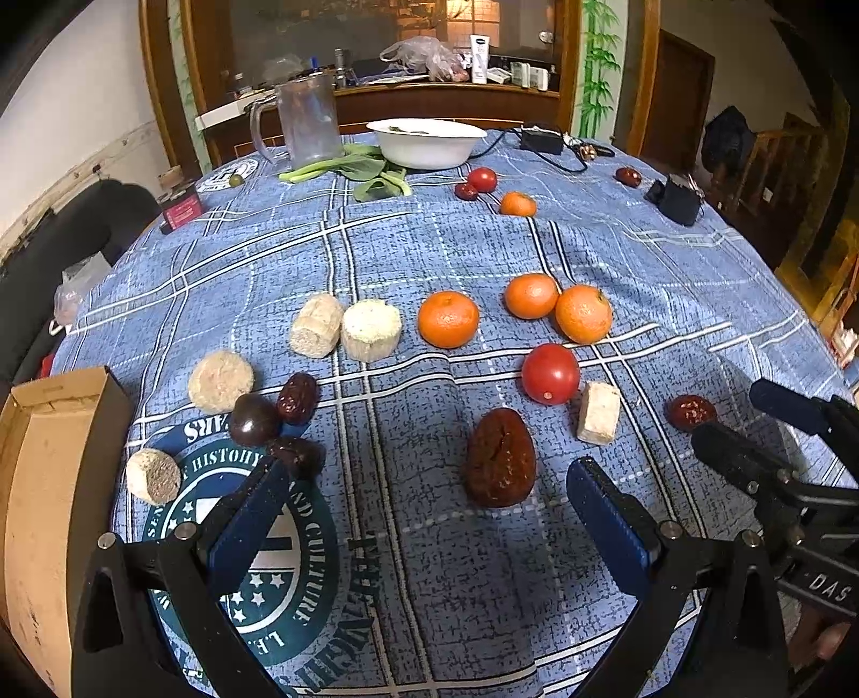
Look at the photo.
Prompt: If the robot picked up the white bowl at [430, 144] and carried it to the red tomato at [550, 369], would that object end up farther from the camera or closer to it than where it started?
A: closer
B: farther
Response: A

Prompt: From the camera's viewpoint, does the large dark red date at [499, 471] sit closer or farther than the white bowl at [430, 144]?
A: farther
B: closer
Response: B

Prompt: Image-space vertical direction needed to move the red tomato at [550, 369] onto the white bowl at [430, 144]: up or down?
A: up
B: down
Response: A

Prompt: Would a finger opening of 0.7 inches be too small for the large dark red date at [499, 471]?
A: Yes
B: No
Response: A

